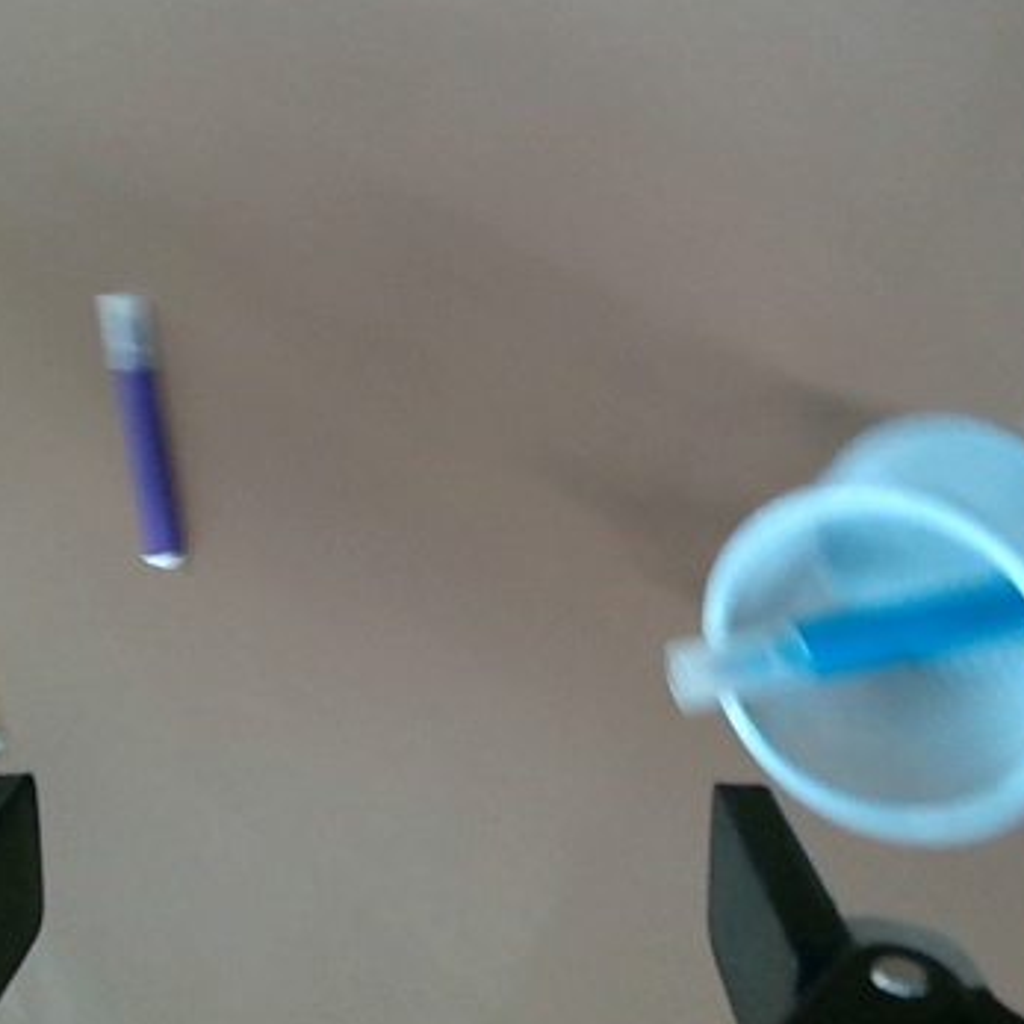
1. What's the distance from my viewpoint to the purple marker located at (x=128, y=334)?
roughly 21.1 inches
